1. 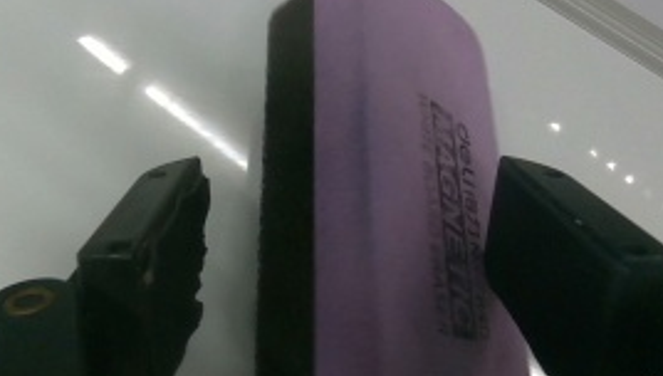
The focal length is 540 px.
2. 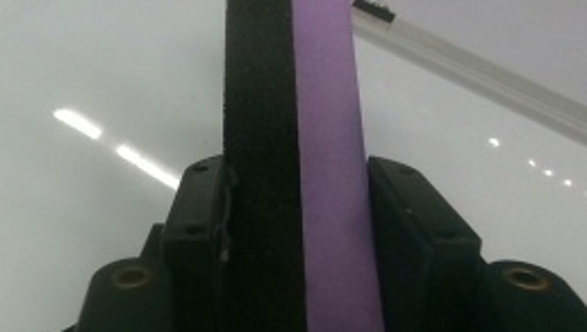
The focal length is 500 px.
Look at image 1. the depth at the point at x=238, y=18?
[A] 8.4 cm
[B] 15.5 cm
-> [B]
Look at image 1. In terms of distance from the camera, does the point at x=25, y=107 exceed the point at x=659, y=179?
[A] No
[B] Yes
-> [A]
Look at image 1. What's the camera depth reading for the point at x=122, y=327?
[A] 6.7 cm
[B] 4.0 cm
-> [A]
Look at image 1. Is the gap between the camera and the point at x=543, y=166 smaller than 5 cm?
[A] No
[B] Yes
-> [A]
